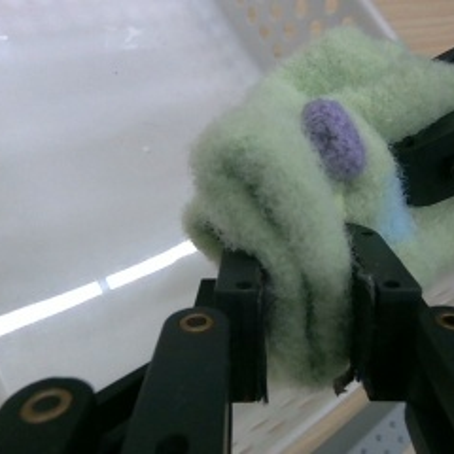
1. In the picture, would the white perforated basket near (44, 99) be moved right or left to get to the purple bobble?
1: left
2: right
2
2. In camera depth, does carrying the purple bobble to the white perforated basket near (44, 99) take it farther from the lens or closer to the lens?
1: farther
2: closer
1
